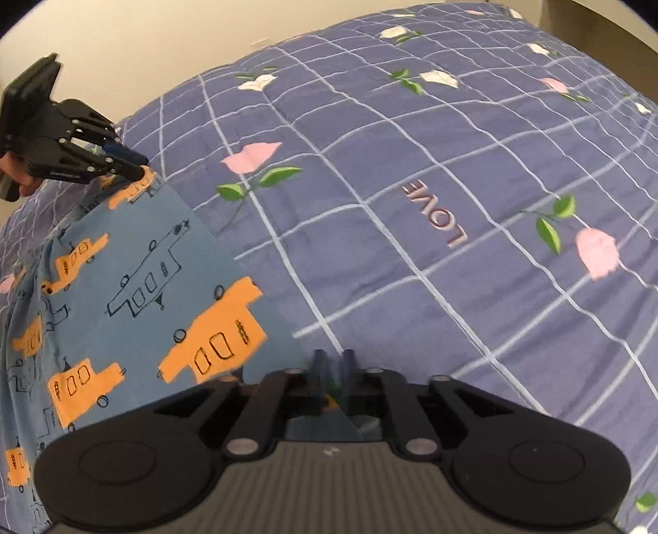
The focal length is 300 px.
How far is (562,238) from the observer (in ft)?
0.560

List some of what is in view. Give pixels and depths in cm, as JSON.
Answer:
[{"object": "pants", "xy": [135, 287], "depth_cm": 20.0}, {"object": "purple checked quilt", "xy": [411, 184], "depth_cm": 20.5}]

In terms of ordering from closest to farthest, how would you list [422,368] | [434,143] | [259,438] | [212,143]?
[259,438] < [422,368] < [434,143] < [212,143]

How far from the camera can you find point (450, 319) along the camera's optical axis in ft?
0.525

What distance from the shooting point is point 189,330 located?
0.178 m

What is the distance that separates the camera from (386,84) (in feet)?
0.901

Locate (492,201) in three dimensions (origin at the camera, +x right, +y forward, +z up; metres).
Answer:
(0.116, 0.192, 0.061)

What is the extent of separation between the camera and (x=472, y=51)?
1.036 feet

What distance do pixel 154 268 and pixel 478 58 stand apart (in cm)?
47.7

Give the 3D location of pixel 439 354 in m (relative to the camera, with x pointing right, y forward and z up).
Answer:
(0.057, 0.152, -0.036)

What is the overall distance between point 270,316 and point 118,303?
0.439 feet

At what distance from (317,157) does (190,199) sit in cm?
11.1

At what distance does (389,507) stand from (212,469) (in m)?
0.034

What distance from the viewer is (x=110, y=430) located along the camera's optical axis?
0.170ft

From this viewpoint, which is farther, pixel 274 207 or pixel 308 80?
pixel 308 80

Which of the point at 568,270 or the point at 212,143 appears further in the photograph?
the point at 212,143

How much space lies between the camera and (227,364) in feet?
0.539

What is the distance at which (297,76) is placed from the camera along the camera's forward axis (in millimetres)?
308
